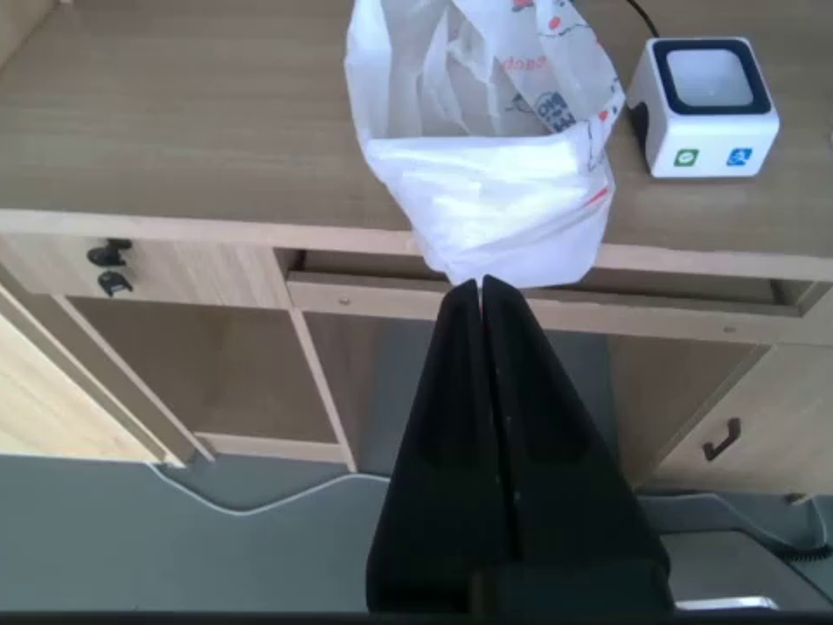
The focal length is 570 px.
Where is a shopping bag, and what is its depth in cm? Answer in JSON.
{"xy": [485, 191], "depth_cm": 36.3}
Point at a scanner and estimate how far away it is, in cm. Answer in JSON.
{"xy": [707, 105], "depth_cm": 43.8}
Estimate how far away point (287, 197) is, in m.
0.455
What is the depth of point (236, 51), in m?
0.570
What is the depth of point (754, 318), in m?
0.508
